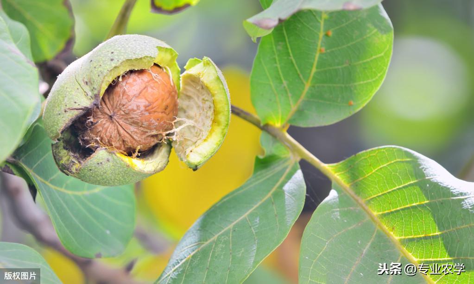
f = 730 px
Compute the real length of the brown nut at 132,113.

0.036 m

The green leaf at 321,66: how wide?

0.058 m

